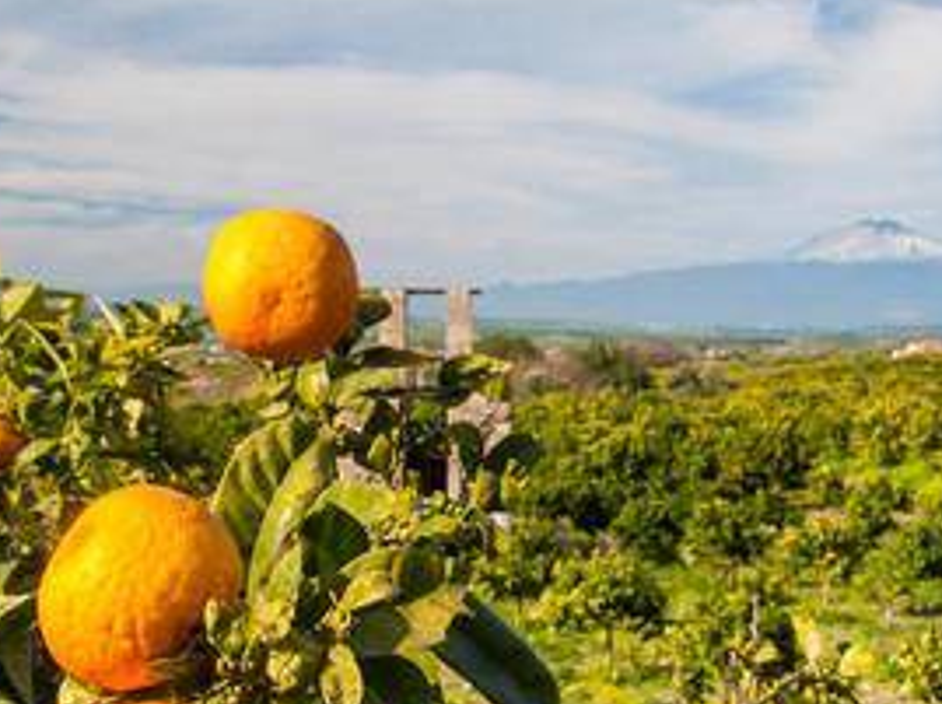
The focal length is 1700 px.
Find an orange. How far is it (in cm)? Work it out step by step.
Location: (134, 583)
Edge pixels: (61, 667), (204, 502)
Span in the image = √((204 - 61)² + (667 - 502)²) = 218 px
Physical span ≈ 8.1 cm
Distance from the camera = focal length · physical span / span in the image = 1700 · 8.1 / 218 = 63.2 cm
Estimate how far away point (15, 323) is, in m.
0.838
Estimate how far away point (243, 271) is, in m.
0.691
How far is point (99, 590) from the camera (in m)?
0.627
